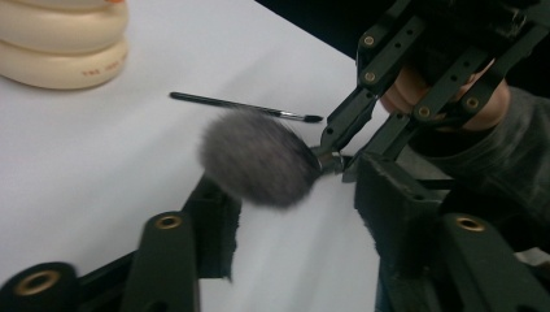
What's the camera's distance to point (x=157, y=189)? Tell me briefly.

That's 20.1cm.

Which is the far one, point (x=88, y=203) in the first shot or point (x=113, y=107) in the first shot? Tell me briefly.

Point (x=113, y=107) in the first shot sits farther back.

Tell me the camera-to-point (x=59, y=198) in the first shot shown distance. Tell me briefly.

I'd estimate 17.2cm.

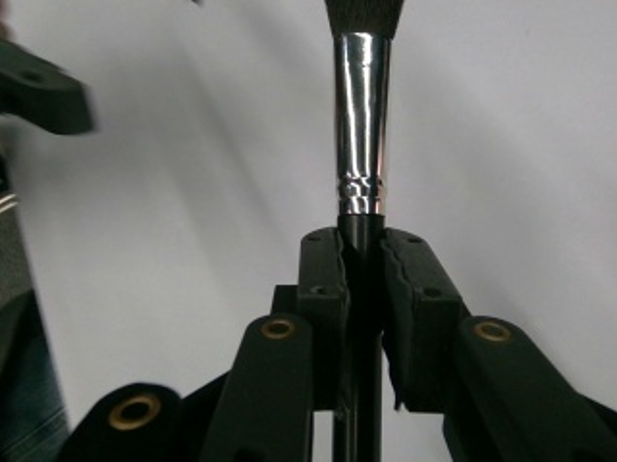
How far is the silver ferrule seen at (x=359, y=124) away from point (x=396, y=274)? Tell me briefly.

Straight line: 3.4cm.

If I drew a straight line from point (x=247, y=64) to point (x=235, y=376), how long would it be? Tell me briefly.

Somewhere around 23.0cm.

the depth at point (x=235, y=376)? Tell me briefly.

Somewhere near 5.9cm.

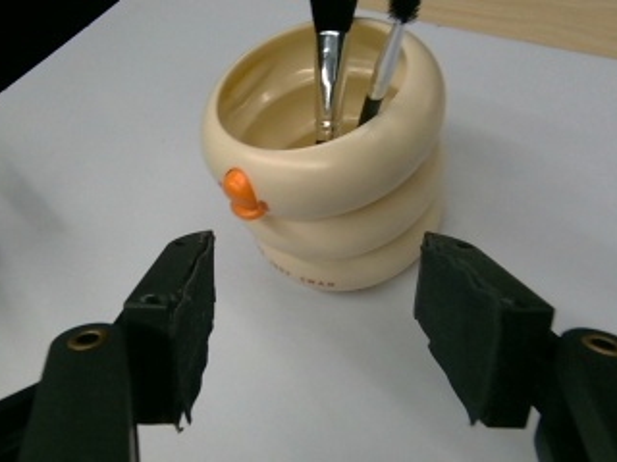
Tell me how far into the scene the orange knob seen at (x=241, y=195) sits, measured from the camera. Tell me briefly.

15.4cm from the camera.

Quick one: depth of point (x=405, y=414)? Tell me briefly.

17.8cm.

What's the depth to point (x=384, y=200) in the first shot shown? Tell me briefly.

Approximately 8.4cm.

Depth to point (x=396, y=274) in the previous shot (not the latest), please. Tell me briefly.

That's 8.4cm.

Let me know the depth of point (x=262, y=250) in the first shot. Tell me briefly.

That's 20.3cm.

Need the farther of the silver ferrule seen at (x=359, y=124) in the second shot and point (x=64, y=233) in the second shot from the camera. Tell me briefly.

Point (x=64, y=233) in the second shot is deeper.

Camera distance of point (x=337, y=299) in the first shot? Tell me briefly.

20.1cm or so.

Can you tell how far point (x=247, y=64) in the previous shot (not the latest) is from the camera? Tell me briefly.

Somewhere near 25.3cm.

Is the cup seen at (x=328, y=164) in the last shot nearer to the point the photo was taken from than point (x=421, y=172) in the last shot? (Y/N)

Y

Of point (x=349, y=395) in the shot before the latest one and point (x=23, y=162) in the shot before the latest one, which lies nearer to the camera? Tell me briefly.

Point (x=349, y=395) in the shot before the latest one is nearer the lens.

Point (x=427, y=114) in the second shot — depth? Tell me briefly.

It's 21.4cm away.

